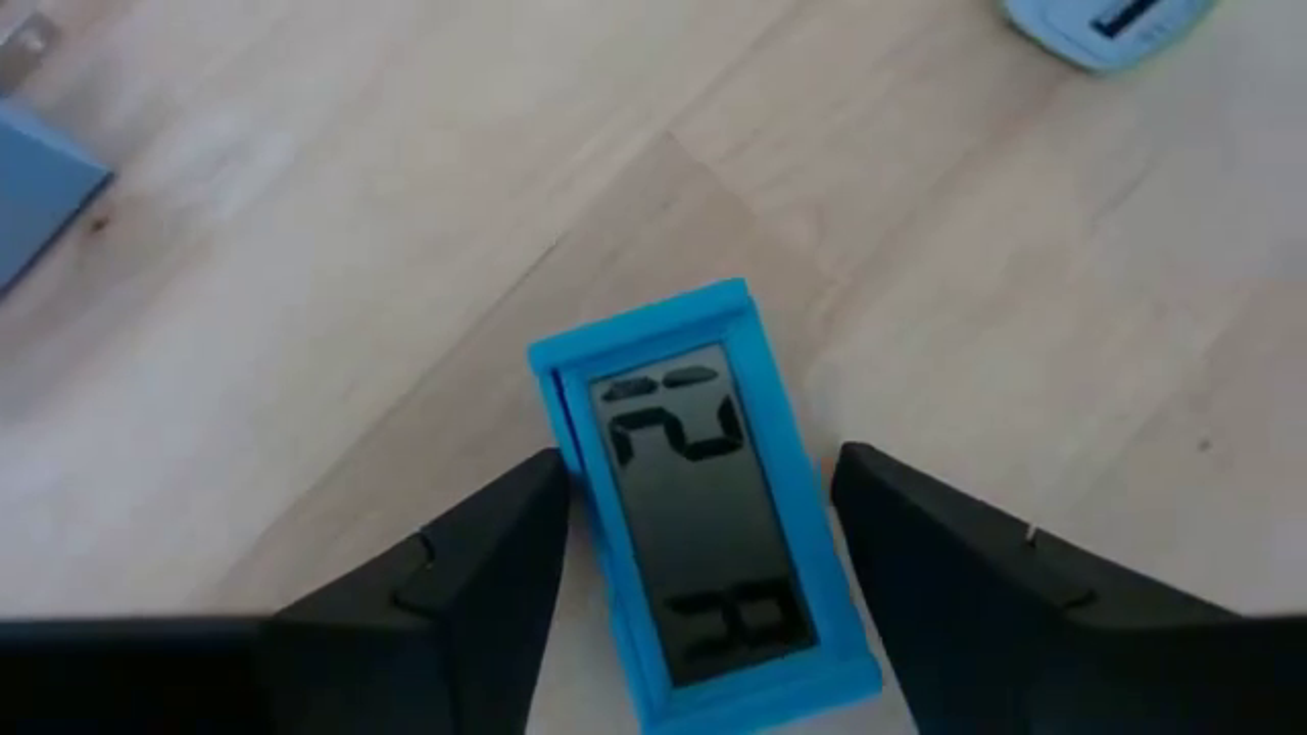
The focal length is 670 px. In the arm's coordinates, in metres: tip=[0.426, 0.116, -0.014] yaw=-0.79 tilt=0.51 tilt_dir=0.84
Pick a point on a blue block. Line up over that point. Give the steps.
Blue block: at (52, 176)
Spot straight below the gripper: (714, 476)
Error right in the image ≈ -0.111 m
Error up in the image ≈ 0.049 m
Image right, in the arm's axes = (cos(yaw), sin(yaw)) = (cos(-0.79), sin(-0.79)) = (0.704, -0.710)
Image up, in the arm's axes = (-sin(yaw), cos(yaw)) = (0.710, 0.704)
Move = error right × image right + error up × image up = -0.111 × (0.704, -0.710) + 0.049 × (0.710, 0.704) = (-0.043, 0.113) m
New position = tip + move = (0.426, 0.116) + (-0.043, 0.113) = (0.383, 0.229) m
Distance to move = √((-0.043)² + 0.113²) = 0.121 m
Already lined up (within 0.02 m)? 0.121 ≥ 0.02, so no
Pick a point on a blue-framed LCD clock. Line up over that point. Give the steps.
Blue-framed LCD clock: at (738, 625)
Spot straight below the gripper: (714, 476)
Error right in the image ≈ 0.002 m
Error up in the image ≈ -0.020 m
Image right, in the arm's axes = (cos(yaw), sin(yaw)) = (cos(-0.79), sin(-0.79)) = (0.704, -0.710)
Image up, in the arm's axes = (-sin(yaw), cos(yaw)) = (0.710, 0.704)
Move = error right × image right + error up × image up = 0.002 × (0.704, -0.710) + (-0.020) × (0.710, 0.704) = (-0.013, -0.015) m
New position = tip + move = (0.426, 0.116) + (-0.013, -0.015) = (0.413, 0.101) m
Distance to move = √((-0.013)² + (-0.015)²) = 0.01985 m
Already lined up (within 0.02 m)? 0.01985 < 0.02, so yes
